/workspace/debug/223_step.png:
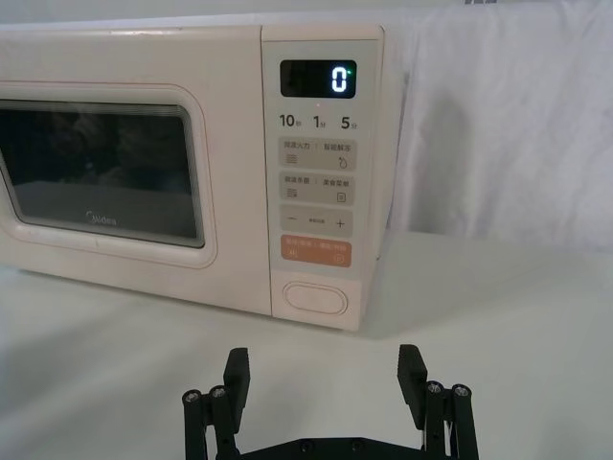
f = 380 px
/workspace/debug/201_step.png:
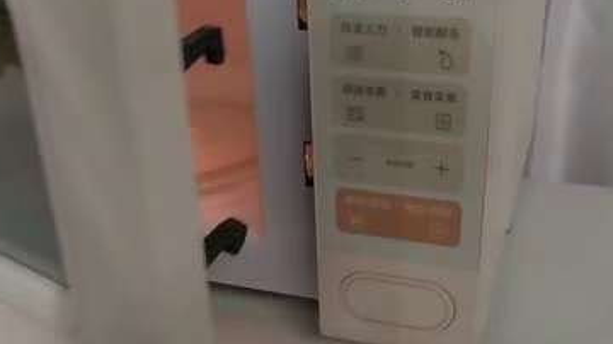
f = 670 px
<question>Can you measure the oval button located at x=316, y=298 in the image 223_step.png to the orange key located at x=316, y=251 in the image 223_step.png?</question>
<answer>46 mm</answer>
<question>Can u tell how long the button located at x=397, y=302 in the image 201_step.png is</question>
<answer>57 mm</answer>
